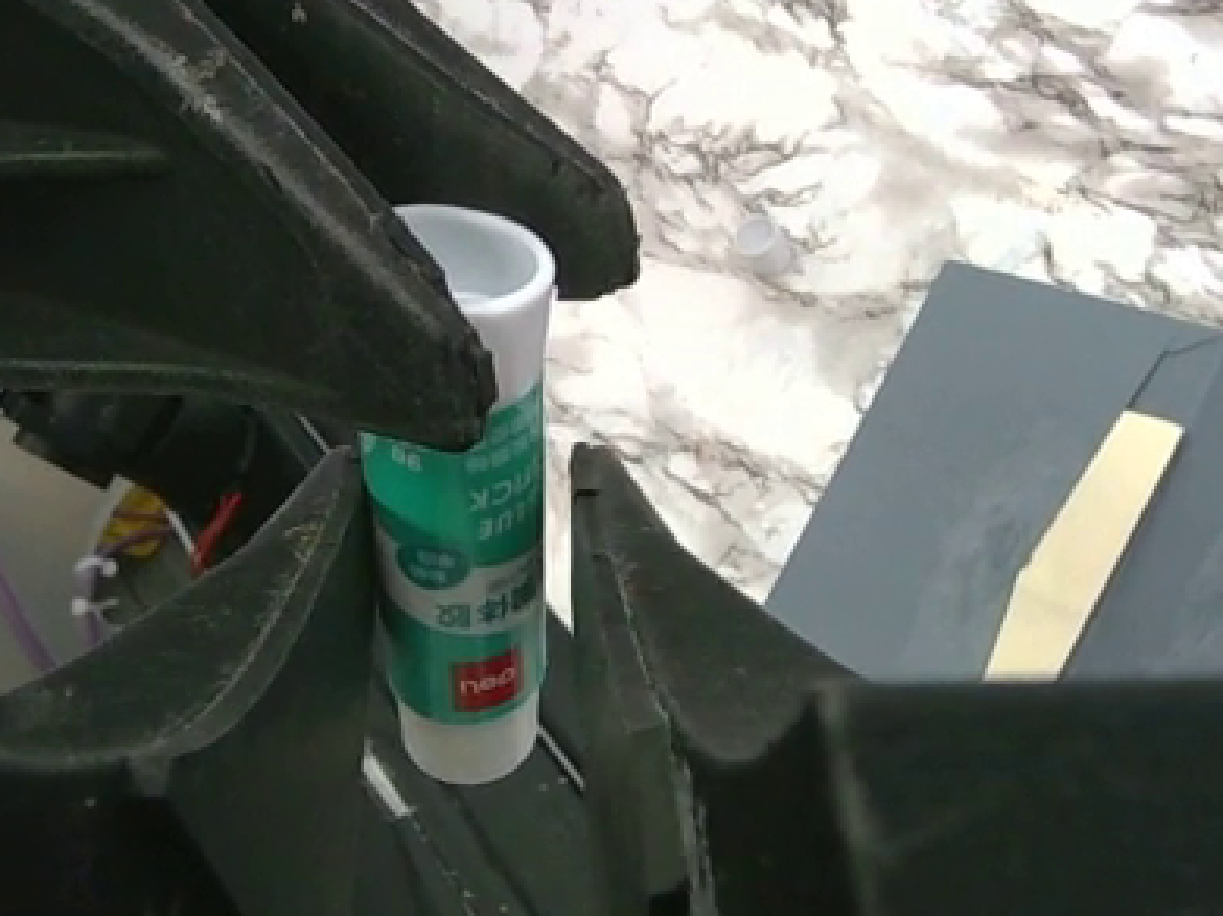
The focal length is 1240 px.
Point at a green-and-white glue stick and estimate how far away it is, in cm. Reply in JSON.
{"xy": [459, 516], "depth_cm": 12.3}
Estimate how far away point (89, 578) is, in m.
0.672
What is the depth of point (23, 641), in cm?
67.1
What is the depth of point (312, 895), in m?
0.081
